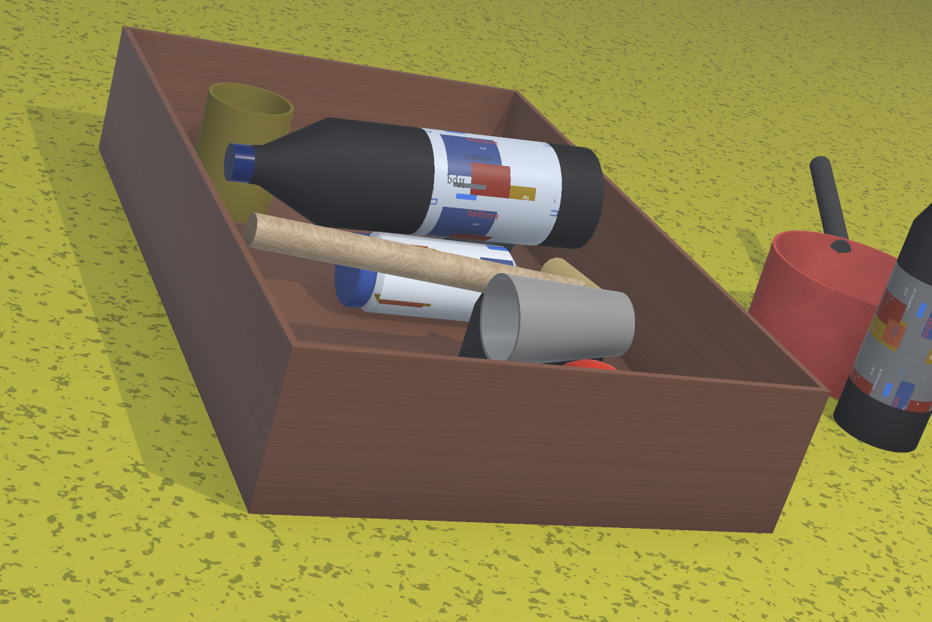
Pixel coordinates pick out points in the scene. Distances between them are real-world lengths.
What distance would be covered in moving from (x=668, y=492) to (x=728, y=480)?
47mm

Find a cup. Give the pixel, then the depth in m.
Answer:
(553, 320), 1.163 m

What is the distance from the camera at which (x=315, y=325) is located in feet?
4.25

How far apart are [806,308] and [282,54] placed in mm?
536

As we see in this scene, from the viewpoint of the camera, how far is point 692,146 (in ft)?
6.86

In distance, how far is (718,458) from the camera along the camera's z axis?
1142 millimetres

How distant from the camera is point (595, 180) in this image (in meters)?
1.37

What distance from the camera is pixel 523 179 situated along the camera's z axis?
133.8 centimetres

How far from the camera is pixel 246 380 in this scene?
1054mm

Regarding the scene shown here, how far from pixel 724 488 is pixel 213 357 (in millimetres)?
370

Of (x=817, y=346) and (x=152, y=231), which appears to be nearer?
(x=152, y=231)

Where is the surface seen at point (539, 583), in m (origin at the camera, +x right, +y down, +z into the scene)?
(0.047, 0.174, 1.046)

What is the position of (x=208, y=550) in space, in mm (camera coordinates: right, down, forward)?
(-154, 143, 977)

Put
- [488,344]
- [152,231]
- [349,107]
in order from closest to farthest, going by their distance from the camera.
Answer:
[488,344], [152,231], [349,107]

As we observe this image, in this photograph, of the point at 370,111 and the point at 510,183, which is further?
the point at 370,111

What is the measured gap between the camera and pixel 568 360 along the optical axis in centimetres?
124.2

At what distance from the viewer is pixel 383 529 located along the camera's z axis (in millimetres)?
1053

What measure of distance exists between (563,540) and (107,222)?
1.666 ft
